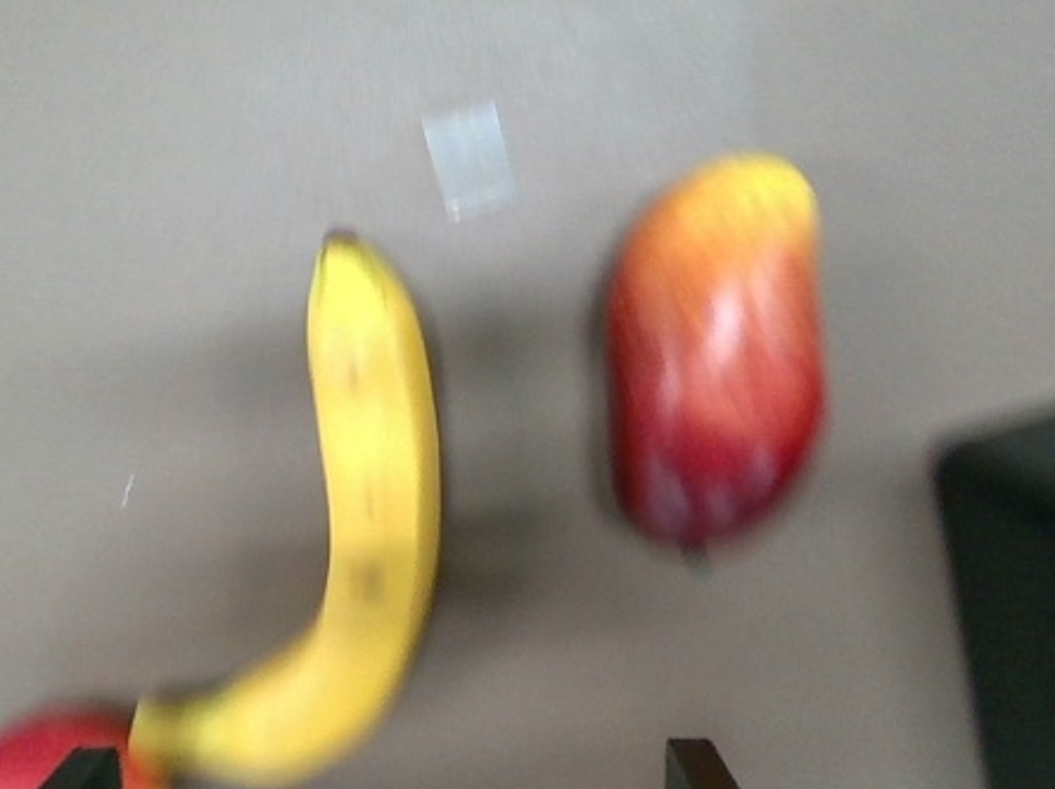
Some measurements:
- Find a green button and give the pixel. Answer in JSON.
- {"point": null}
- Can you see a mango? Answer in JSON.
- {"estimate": true}
